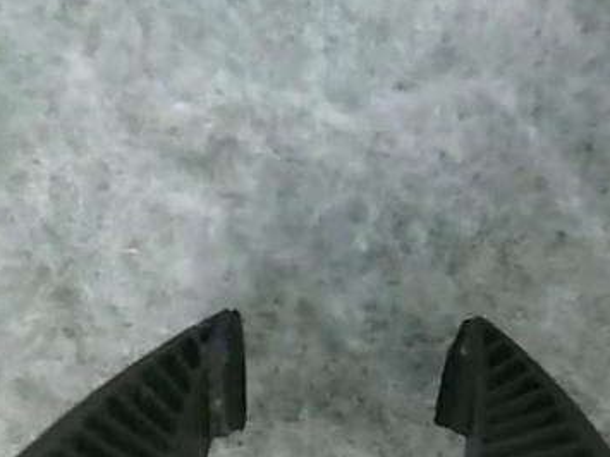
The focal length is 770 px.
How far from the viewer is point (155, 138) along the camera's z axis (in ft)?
0.384

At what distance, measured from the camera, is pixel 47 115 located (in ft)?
0.378

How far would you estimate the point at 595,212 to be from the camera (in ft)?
0.412

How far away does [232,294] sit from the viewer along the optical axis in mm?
124

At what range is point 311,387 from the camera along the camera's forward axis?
128 millimetres

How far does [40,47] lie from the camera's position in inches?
4.44

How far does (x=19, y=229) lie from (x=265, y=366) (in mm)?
44

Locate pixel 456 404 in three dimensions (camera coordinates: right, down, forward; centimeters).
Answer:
(2.2, 2.6, 11.4)

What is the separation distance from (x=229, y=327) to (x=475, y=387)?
1.48 inches

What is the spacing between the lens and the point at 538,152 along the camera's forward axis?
0.402 ft

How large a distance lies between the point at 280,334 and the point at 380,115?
3.8 centimetres

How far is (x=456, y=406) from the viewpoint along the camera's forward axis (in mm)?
114

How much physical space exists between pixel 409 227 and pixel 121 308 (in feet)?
0.156

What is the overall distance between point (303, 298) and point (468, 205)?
1.20 inches

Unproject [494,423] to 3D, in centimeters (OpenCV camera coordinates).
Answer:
(2.5, 2.6, 10.2)

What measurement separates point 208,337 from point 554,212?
0.192 ft

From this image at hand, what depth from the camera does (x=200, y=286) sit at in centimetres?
12.3

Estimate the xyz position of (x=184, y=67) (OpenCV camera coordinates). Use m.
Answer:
(-0.018, -0.024, 0.115)
